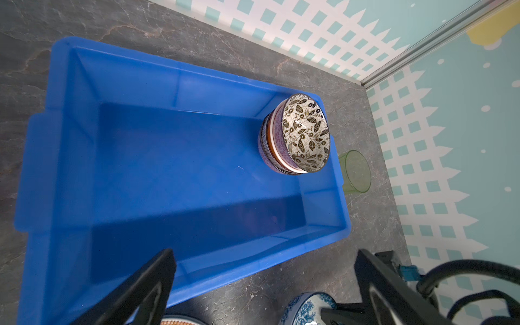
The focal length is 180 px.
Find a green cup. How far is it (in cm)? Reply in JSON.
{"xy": [356, 175], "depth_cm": 36.1}
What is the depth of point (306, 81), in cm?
50.6
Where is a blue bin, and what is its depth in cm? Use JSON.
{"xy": [147, 174], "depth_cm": 25.6}
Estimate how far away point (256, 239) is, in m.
0.312
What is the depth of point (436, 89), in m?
0.545
